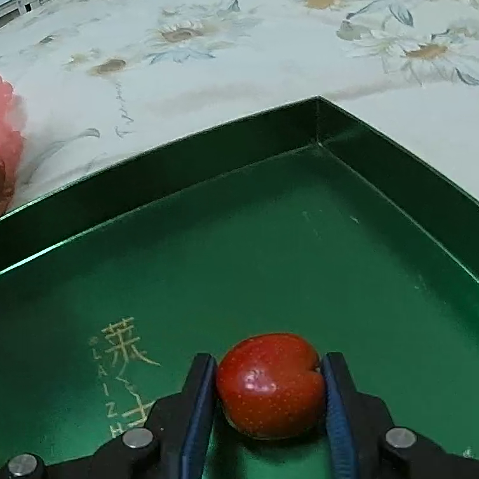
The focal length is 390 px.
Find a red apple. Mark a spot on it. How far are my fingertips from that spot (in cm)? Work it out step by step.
Where the fingertips would meet: pixel (271, 370), depth ≈ 12.9 cm
Red apple: pixel (270, 385), depth ≈ 9.8 cm
Forward = object depth - fingertip depth = 9.8 - 12.9 = -3.1 cm
Right of the fingertips ≈ -0.1 cm
Down from the fingertips ≈ -0.5 cm
Total distance = sqrt(forward^2 + right^2 + down^2) = sqrt((-3.1)^2 + (-0.1)^2 + (-0.5)^2) = 3.1 cm
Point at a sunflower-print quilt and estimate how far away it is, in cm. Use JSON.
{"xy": [469, 46], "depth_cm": 29.5}
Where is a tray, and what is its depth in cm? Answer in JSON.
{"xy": [406, 281], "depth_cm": 15.7}
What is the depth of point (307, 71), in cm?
28.8
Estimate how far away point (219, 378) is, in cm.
10.9
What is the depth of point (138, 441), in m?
0.074
